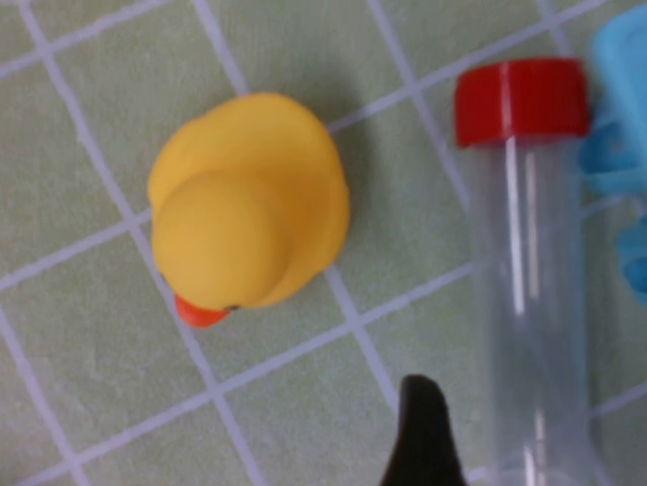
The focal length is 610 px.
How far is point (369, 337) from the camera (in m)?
0.158
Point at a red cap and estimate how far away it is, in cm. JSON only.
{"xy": [521, 98], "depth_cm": 13.9}
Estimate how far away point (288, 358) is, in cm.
15.7
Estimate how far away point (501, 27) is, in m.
0.160
